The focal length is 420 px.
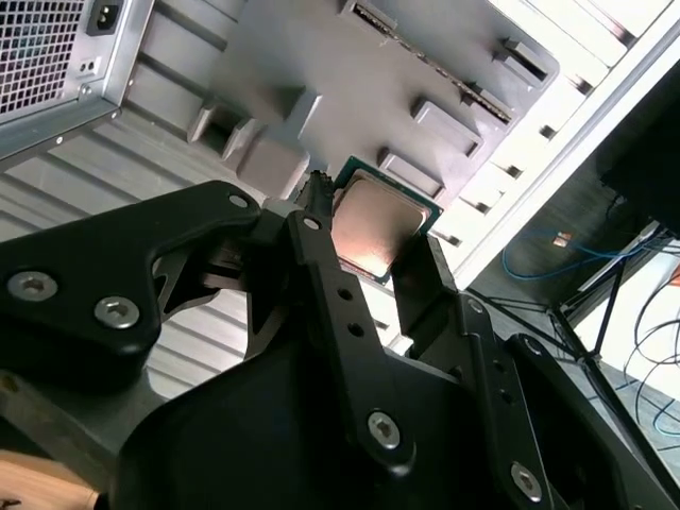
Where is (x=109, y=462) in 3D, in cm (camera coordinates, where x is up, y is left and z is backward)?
(-3.1, 3.4, -6.1)

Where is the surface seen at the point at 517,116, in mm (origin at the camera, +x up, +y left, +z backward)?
(106, -140, -327)

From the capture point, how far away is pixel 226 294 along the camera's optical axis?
43.3 cm

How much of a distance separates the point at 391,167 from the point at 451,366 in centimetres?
25.6

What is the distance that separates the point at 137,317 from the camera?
0.069 metres

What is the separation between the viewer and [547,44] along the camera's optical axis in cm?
30.6

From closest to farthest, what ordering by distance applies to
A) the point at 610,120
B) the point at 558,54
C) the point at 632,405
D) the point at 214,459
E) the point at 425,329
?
1. the point at 214,459
2. the point at 425,329
3. the point at 558,54
4. the point at 610,120
5. the point at 632,405

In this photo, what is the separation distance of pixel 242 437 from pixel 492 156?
0.339 meters

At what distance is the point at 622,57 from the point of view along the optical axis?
312 millimetres

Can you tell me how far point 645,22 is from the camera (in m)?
0.298

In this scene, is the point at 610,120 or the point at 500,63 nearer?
the point at 500,63

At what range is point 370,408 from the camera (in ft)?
0.220

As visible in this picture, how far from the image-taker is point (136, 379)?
0.070 metres

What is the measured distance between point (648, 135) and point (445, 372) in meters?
1.380

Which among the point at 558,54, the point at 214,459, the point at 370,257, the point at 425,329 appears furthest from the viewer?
the point at 558,54

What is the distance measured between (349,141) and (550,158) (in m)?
0.170

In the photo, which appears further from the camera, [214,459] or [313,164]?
[313,164]

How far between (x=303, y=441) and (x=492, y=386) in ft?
0.144

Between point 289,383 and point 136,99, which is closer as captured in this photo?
point 289,383

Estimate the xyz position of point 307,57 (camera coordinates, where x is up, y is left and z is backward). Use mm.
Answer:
(143, 23, -310)

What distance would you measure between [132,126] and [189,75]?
0.068 m

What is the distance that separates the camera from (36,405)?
64 millimetres

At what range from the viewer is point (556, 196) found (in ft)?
4.198
